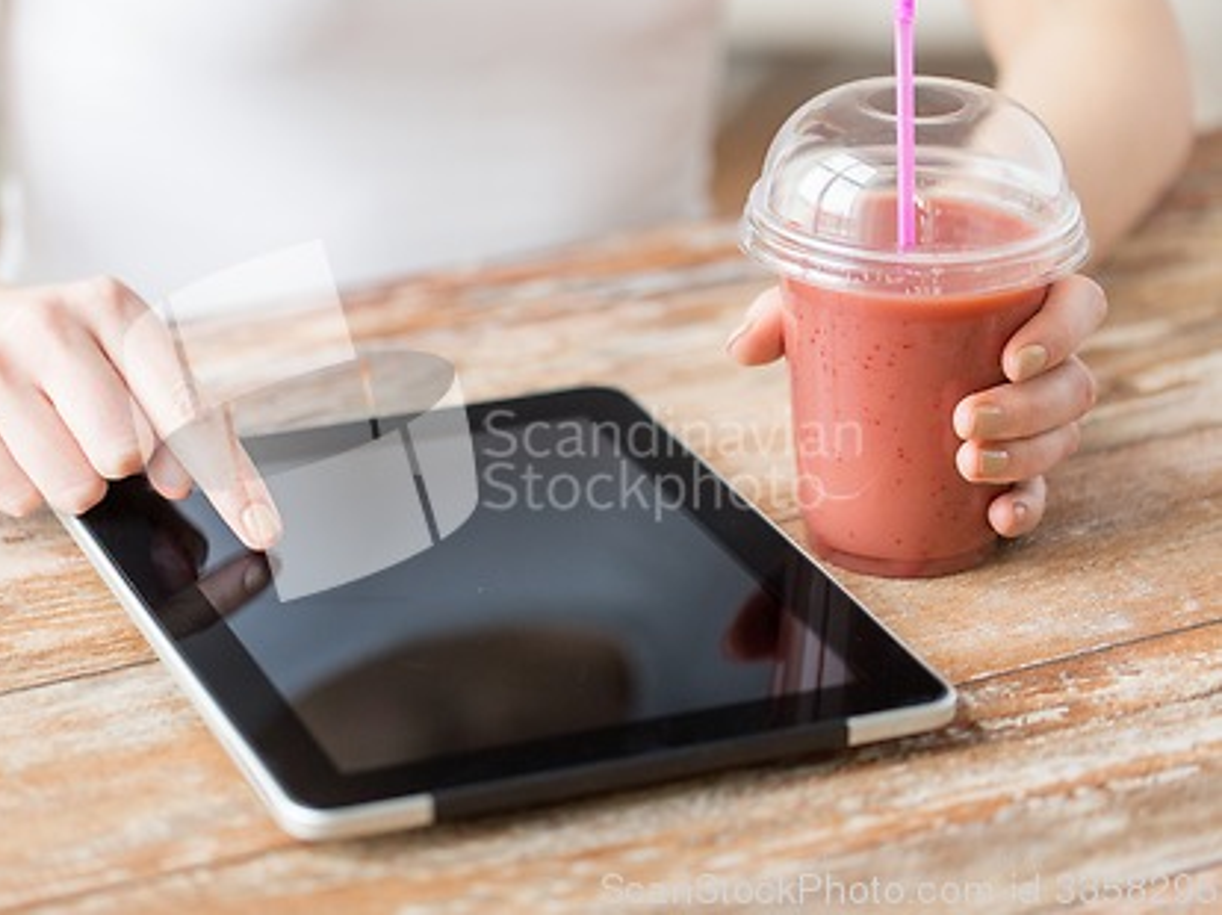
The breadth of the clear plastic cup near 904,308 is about 79 millimeters.
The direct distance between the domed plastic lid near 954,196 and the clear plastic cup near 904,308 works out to 40 millimeters.
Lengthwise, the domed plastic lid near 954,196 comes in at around 90 millimeters.
